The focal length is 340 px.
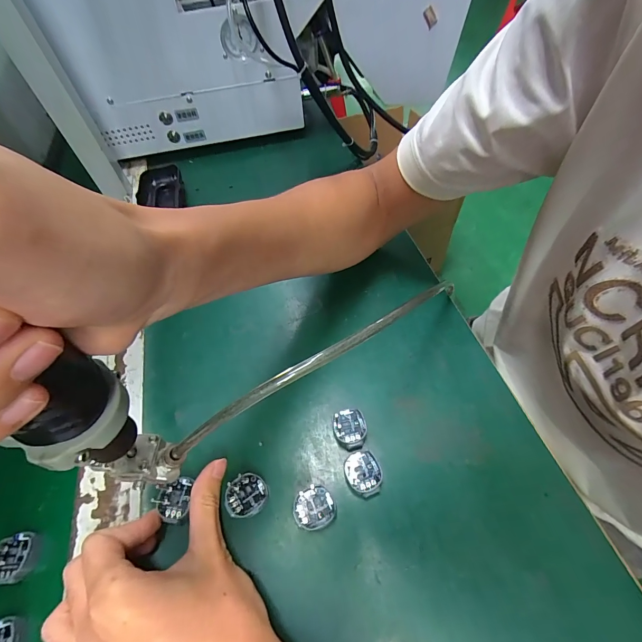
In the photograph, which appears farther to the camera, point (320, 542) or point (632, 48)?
point (320, 542)

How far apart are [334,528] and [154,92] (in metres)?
0.62

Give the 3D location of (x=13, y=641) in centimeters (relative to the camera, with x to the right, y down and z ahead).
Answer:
(-19.0, 19.8, 20.8)

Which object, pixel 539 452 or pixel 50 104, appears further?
pixel 50 104

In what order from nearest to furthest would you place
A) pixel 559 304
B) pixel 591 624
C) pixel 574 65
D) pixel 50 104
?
pixel 574 65, pixel 591 624, pixel 559 304, pixel 50 104

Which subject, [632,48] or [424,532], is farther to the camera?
[424,532]

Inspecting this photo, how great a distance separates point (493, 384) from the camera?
28.0cm

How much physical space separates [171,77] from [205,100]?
4.18 inches

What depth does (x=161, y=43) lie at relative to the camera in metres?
0.43

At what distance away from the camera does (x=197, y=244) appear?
0.13 metres

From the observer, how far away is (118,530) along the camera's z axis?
20.7cm

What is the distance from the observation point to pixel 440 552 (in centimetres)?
21.9

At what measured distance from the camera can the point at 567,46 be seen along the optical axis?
0.559 ft

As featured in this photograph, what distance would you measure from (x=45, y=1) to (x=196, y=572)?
1.891ft

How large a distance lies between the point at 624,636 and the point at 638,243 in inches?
8.82

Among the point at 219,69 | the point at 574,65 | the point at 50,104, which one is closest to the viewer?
the point at 574,65

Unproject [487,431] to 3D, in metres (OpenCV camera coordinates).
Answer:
(0.124, 0.082, 0.257)

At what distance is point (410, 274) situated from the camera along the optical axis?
0.35m

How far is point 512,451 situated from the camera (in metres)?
0.25

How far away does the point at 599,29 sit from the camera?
16.2 centimetres

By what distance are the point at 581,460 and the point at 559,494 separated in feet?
0.52

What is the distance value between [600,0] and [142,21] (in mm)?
470

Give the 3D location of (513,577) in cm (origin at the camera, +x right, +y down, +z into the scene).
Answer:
(11.6, 15.4, 21.0)
